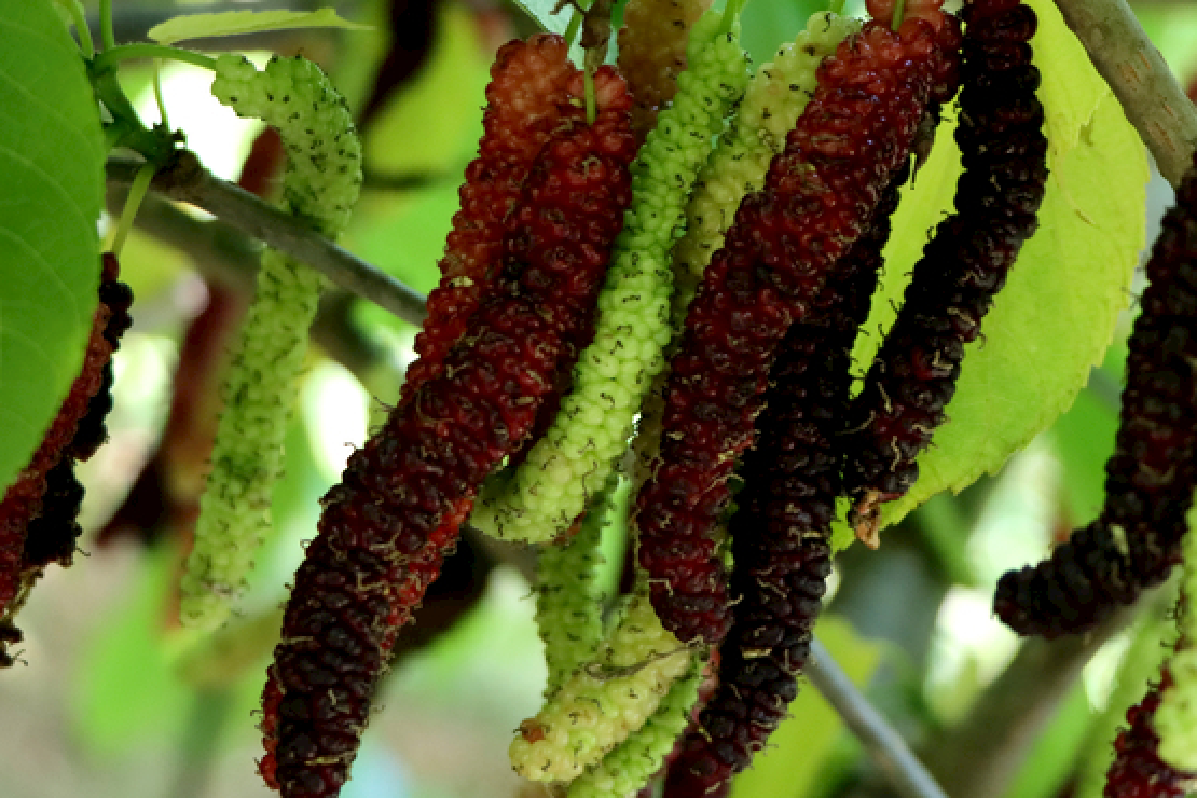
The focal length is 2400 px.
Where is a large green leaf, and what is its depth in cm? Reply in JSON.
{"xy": [1049, 266], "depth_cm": 29.8}
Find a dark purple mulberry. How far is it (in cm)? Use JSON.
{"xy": [438, 451], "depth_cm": 25.0}
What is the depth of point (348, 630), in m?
0.255
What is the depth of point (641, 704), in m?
0.261
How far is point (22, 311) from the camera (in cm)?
25.5
